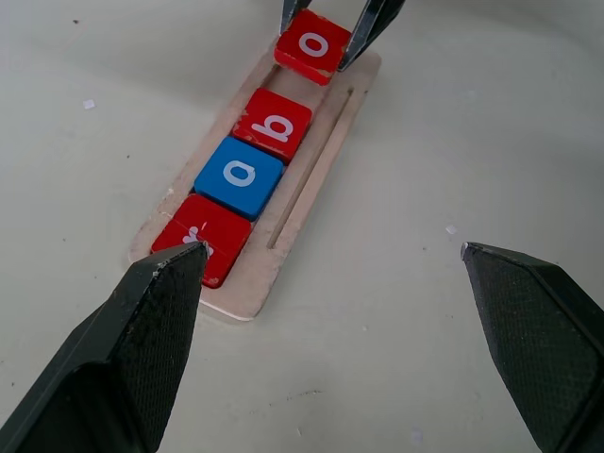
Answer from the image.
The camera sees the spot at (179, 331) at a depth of 82 mm.
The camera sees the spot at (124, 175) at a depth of 169 mm.
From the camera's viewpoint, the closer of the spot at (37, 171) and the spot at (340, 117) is the spot at (37, 171).
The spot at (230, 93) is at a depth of 197 mm.
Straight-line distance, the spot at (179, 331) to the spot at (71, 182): 120 mm.
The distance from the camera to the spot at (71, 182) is 164 mm.
